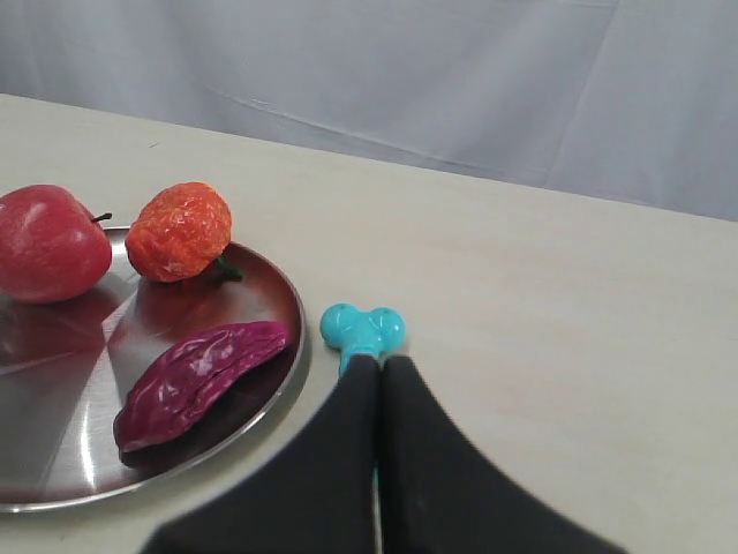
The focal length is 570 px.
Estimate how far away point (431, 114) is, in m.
0.959
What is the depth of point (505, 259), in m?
0.525
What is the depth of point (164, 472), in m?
0.285
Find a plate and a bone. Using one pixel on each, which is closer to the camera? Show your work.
Plate: pixel (58, 394), depth ≈ 33.9 cm
Bone: pixel (363, 329), depth ≈ 38.1 cm
Depths: 33.9 < 38.1
Closer: plate
